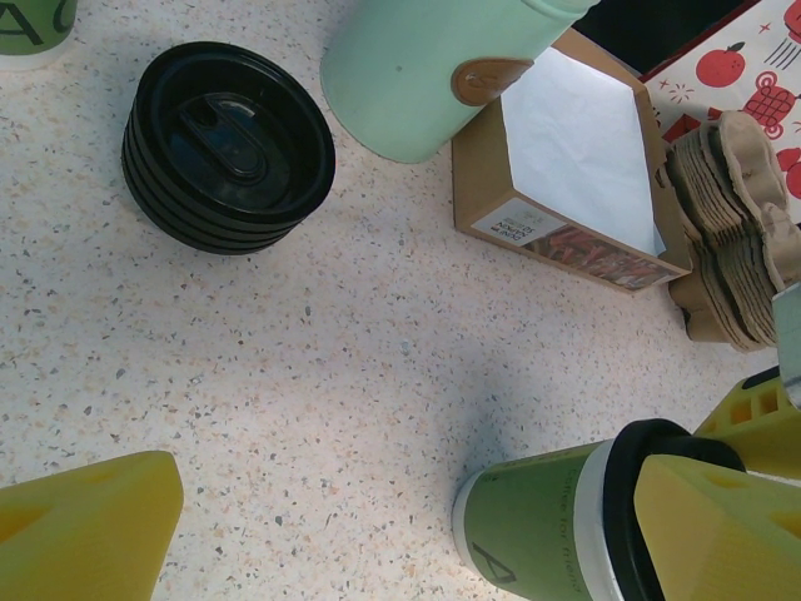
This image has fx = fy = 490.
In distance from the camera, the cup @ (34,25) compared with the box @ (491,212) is closer.
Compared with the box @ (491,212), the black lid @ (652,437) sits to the right in the photo.
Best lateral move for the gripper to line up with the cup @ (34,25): left.
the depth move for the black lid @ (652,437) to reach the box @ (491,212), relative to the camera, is farther
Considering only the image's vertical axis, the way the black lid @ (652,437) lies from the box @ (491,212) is down.
